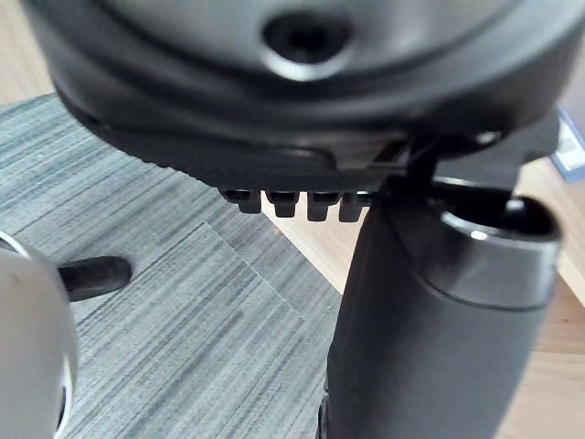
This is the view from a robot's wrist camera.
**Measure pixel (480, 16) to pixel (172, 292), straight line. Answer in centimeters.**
approximately 59.5 cm

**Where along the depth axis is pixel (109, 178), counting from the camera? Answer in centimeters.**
approximately 52.5 cm

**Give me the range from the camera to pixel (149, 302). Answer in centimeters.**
approximately 51.8 cm

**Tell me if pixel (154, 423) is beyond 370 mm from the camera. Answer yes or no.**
yes

